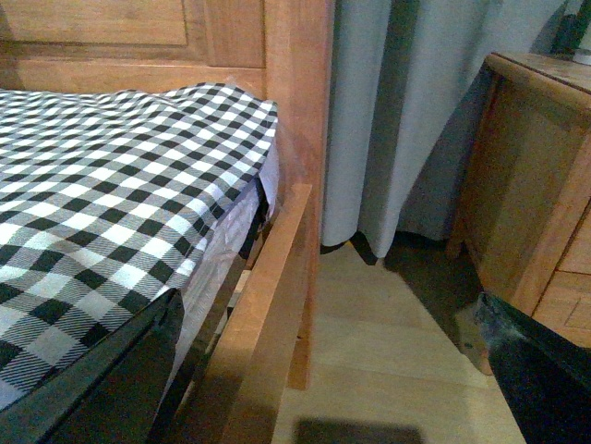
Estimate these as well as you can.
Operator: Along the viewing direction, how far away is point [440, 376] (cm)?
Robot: About 67.6 cm from the camera.
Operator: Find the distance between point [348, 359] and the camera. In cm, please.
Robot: The depth is 70.7 cm.
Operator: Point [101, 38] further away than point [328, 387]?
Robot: no
